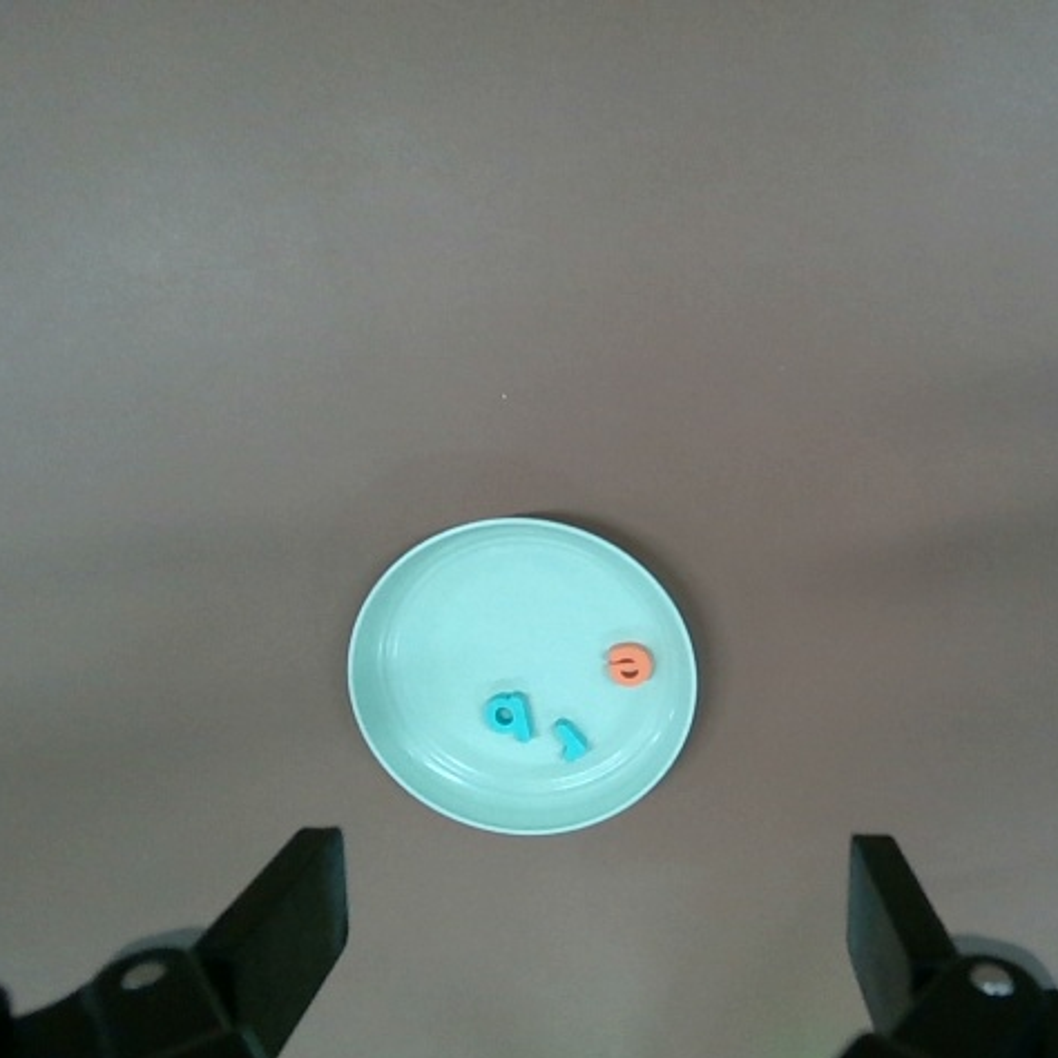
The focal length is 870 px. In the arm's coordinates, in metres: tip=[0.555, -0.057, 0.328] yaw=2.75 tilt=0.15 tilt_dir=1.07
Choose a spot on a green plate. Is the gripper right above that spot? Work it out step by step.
Green plate: at (422, 670)
Going straight down, the gripper lands at: (645, 489)
Gap right in the picture ~ -0.133 m
Gap up in the picture ~ -0.109 m
Picture right, in the arm's axes = (cos(yaw), sin(yaw)) = (cos(2.75), sin(2.75)) = (-0.924, 0.382)
Picture up, in the arm's axes = (-sin(yaw), cos(yaw)) = (-0.382, -0.924)
Move = gap right * picture right + gap up * picture up = -0.133 * (-0.924, 0.382) + (-0.109) * (-0.382, -0.924) = (0.165, 0.050) m
Target = tip + move = (0.555, -0.057) + (0.165, 0.050) = (0.720, -0.007) m
Distance to move = sqrt(0.165**2 + 0.050**2) = 0.172 m
Lined up (within 0.02 m)? 0.172 >= 0.02, so no
